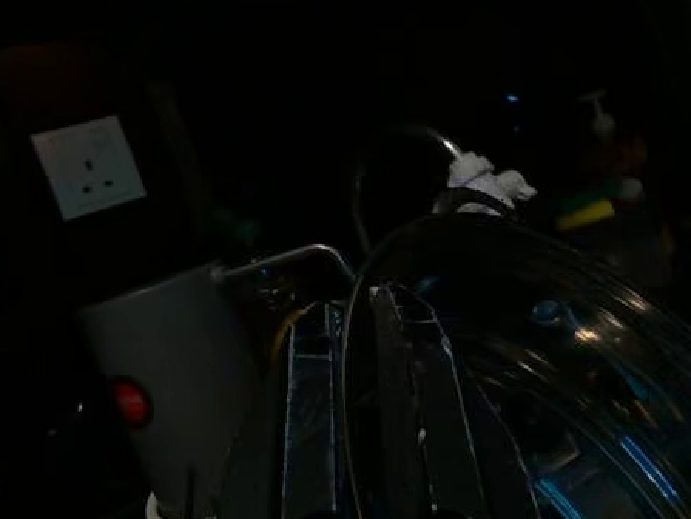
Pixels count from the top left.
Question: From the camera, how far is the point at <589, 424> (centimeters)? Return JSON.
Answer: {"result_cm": 20.4}

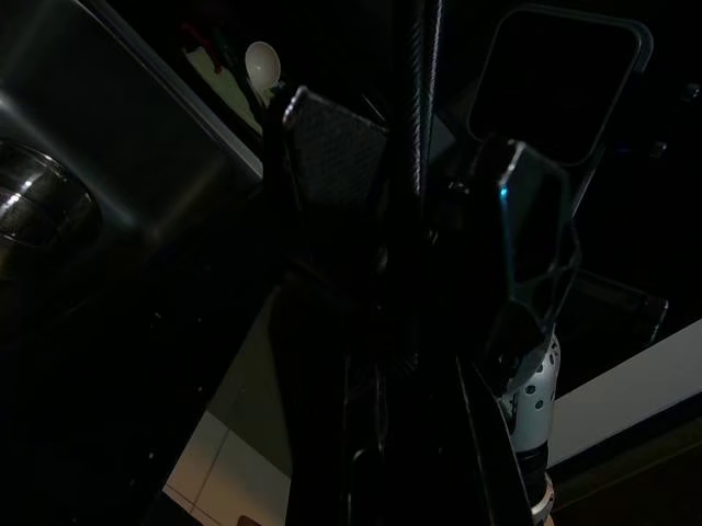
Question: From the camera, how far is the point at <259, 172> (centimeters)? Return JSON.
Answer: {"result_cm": 61.9}

